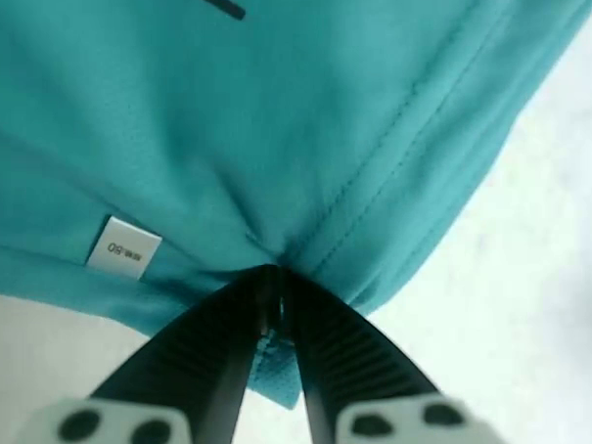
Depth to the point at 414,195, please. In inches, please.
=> Approximately 5 in.
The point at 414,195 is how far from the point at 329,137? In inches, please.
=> Approximately 1 in.
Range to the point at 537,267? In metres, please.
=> Approximately 0.14 m.
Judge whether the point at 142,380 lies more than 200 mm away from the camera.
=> Nope.
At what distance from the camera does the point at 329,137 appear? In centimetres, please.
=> Approximately 12 cm.
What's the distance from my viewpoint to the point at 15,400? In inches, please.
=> Approximately 5 in.
